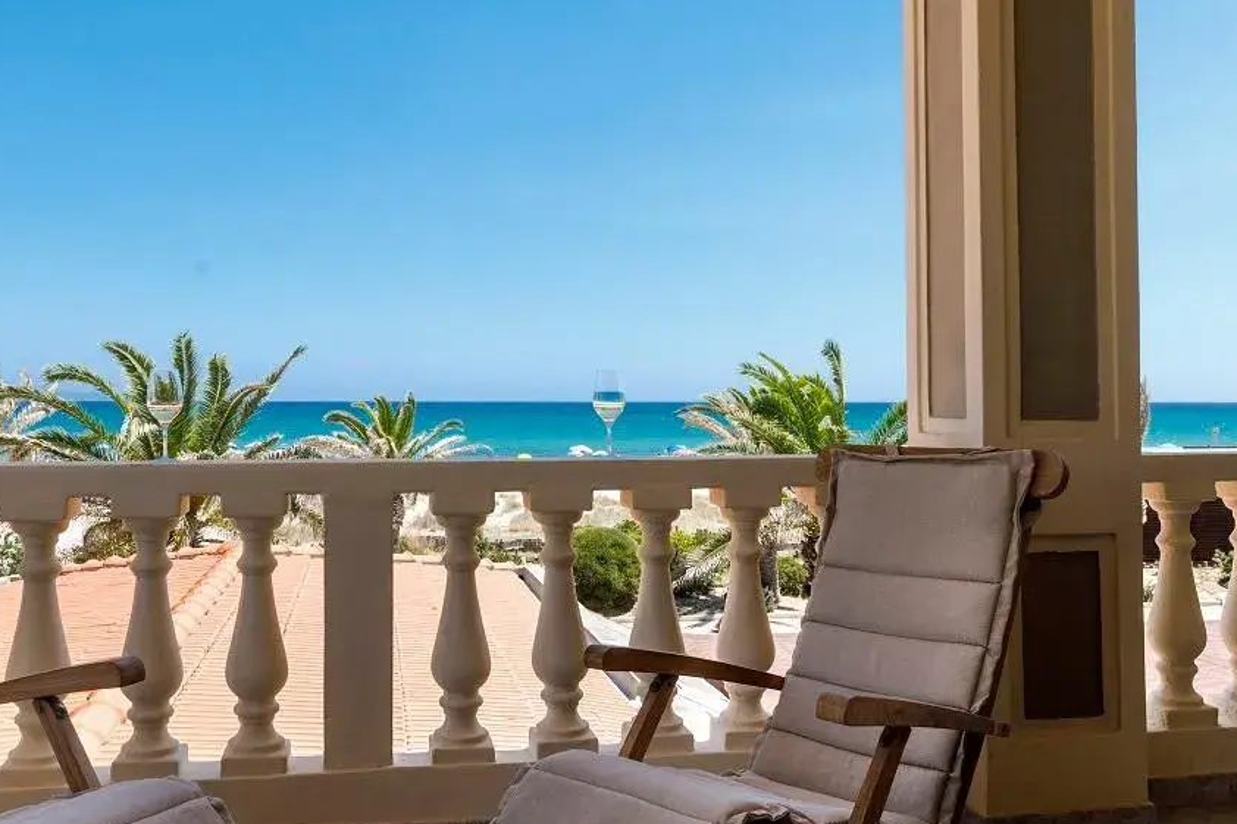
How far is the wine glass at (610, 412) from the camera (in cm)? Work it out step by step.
Endpoints: (608, 369), (608, 455)
Actual size ≈ 37.6 cm
Size in pixels = 455 − 369 = 86 px
Focal length ≈ 1230 px
Distance from the camera = focal length × actual size / size in pixels = 1230 × 37.6 / 86 = 537.8 cm
